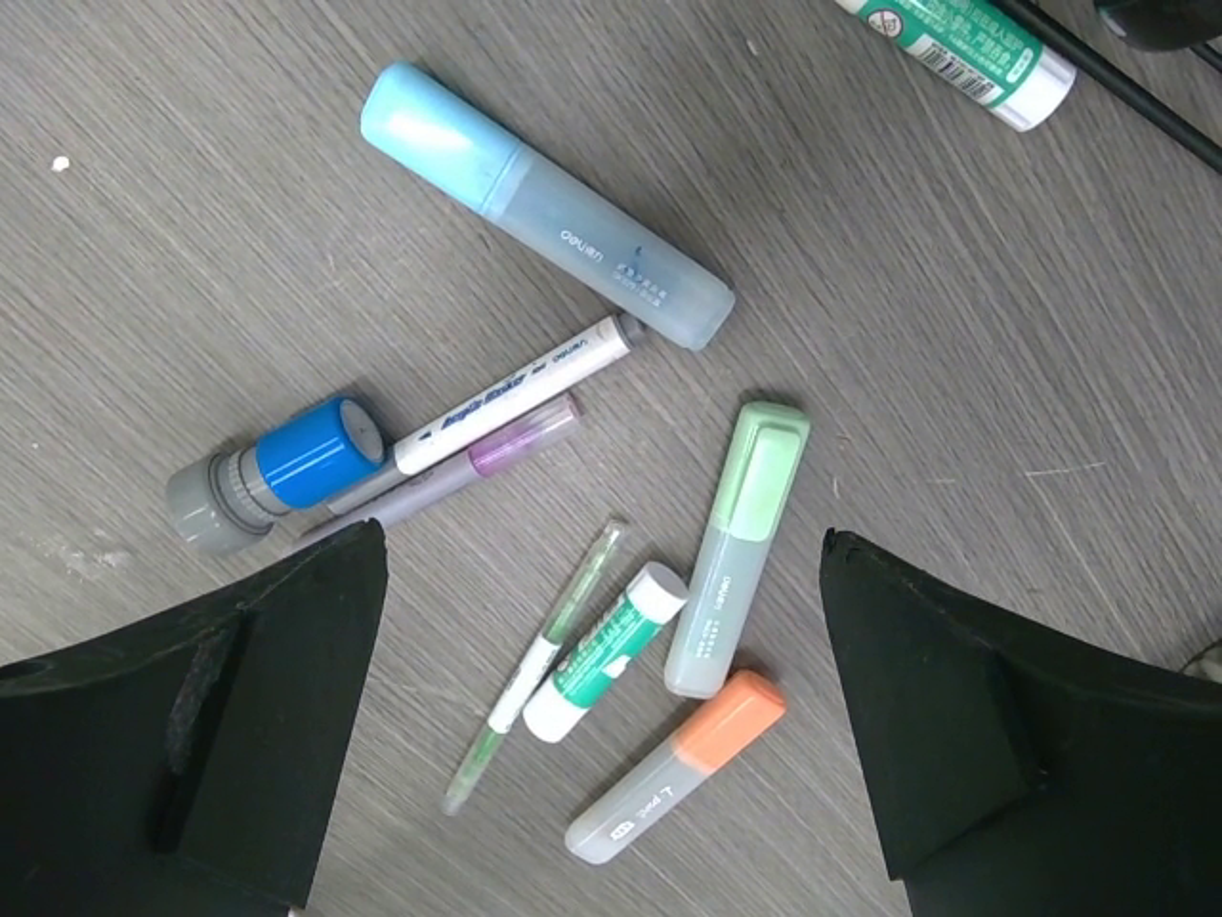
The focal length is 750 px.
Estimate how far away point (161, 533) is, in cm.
26.9
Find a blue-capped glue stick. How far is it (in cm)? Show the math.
Location: (226, 501)
Edges: (177, 526), (375, 427)
Size in the image = √((375 − 177)² + (526 − 427)²) = 221 px
True size ≈ 6.8 cm
Distance = focal length × true size ÷ size in the image = 750 × 6.8 ÷ 221 = 23.1 cm
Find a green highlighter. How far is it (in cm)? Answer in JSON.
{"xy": [770, 434], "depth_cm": 24.0}
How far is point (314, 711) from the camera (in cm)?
11.4
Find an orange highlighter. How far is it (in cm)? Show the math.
Location: (749, 705)
Edges: (655, 749), (692, 790)
Size in the image = √((692 − 655)² + (790 − 749)²) = 55 px
True size ≈ 2.2 cm
Distance = focal length × true size ÷ size in the image = 750 × 2.2 ÷ 55 = 30.0 cm
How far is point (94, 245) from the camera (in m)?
0.23
